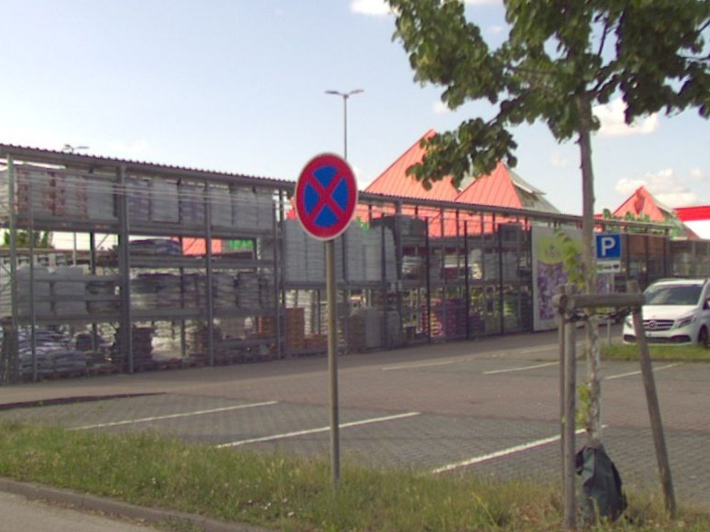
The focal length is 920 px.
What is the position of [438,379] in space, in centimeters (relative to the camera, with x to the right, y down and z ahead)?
(162, 218, 1833)

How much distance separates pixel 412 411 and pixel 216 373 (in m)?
8.79

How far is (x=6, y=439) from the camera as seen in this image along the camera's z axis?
8884 mm

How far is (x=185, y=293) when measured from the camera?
21.8m

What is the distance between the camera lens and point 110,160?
66.3 feet

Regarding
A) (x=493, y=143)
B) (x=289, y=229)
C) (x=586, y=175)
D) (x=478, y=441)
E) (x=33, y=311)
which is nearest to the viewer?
(x=586, y=175)

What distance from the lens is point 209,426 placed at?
11.2 meters

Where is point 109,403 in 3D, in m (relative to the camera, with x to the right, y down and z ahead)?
(-3.89, 2.12, 14.24)

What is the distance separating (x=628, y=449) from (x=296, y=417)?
443 cm

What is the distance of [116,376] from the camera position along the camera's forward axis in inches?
783

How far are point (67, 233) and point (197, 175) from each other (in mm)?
3511

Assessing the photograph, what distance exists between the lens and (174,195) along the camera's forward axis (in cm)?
2173

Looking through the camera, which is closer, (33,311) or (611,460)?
(611,460)

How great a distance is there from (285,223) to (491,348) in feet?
27.3

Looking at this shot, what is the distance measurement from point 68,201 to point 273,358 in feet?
24.3

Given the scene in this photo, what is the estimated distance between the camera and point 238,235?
76.4 feet

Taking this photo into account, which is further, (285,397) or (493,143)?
(285,397)

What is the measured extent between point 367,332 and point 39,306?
37.8 feet

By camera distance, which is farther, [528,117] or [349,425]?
[349,425]

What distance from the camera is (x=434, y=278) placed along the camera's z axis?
3059 cm

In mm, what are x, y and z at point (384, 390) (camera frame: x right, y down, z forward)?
(486, 2107, 16121)

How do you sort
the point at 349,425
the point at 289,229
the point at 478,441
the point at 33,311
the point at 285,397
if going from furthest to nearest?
the point at 289,229, the point at 33,311, the point at 285,397, the point at 349,425, the point at 478,441

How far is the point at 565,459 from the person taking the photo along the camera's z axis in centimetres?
860
